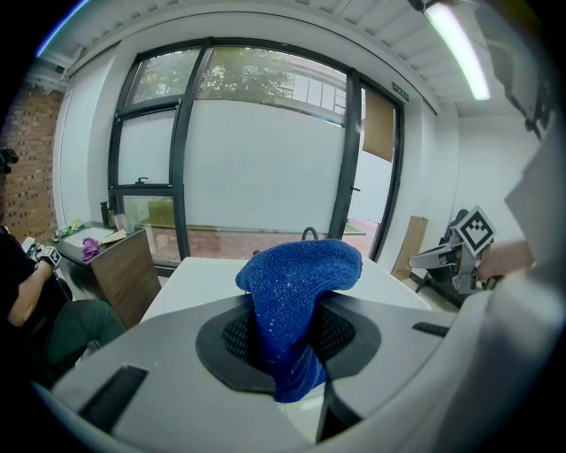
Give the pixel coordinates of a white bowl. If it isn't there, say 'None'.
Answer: None
Point to a blue knit cloth. If it isn't there, say 'None'.
Answer: (296, 292)
In this picture, how far from the camera is the point at (262, 107) (centimeters)? Say it as you would aloud.
Answer: ninety-seven centimetres
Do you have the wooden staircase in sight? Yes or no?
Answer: no
